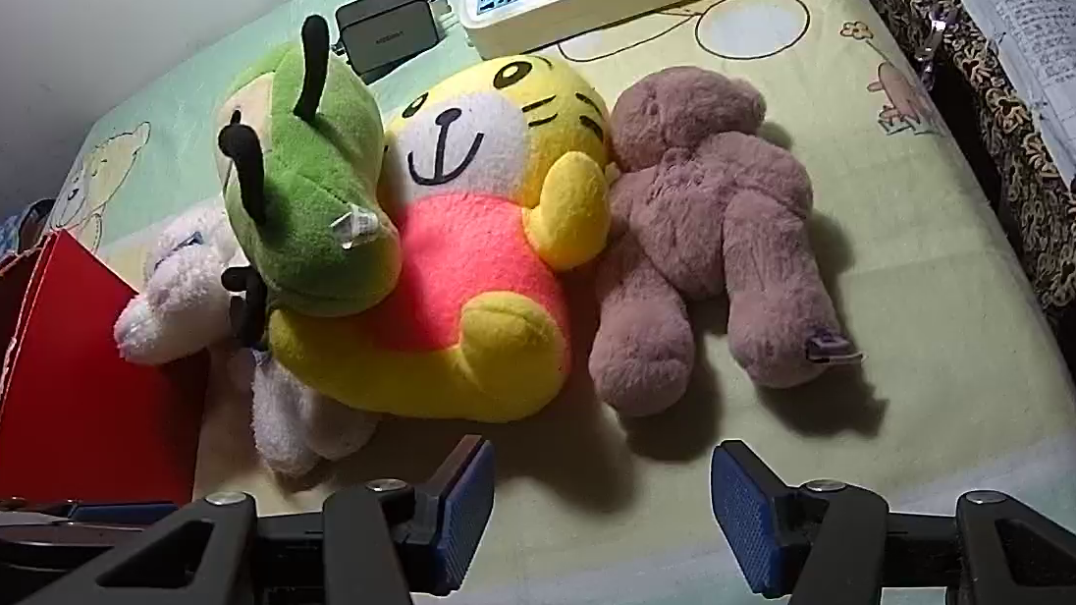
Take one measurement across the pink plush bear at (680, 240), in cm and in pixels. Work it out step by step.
Actual size ≈ 8.7 cm
Edge pixels: (600, 262), (811, 205)
Apparent size = √((811 - 600)² + (262 - 205)²) = 219 px
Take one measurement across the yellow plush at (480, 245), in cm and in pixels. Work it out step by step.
Actual size ≈ 16.6 cm
Edge pixels: (378, 411), (583, 80)
Apparent size = √((583 - 378)² + (411 - 80)²) = 389 px
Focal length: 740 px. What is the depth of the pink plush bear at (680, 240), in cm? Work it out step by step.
Distance = focal length × actual size / apparent size = 740 × 8.7 / 219 = 29.4 cm
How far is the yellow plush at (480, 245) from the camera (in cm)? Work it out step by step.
Distance = focal length × actual size / apparent size = 740 × 16.6 / 389 = 31.6 cm
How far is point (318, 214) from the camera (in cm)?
24.6
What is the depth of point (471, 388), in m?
0.27
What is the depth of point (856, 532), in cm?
8.2
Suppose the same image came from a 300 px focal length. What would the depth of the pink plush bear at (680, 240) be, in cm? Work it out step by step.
Distance = focal length × actual size / apparent size = 300 × 8.7 / 219 = 11.9 cm
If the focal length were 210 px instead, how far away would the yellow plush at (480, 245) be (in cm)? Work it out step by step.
Distance = focal length × actual size / apparent size = 210 × 16.6 / 389 = 9.0 cm
